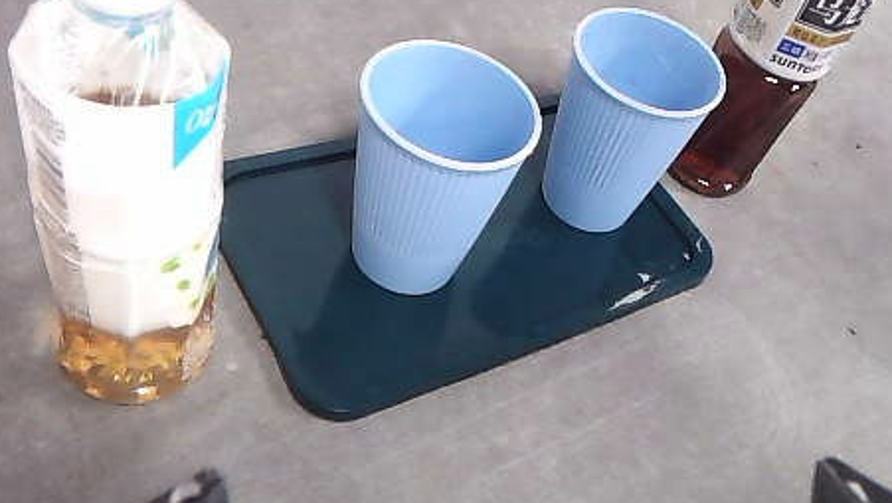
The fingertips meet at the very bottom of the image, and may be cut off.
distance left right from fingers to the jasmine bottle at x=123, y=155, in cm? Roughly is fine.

12 to the left

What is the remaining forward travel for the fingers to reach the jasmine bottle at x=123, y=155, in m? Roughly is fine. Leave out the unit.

0.17

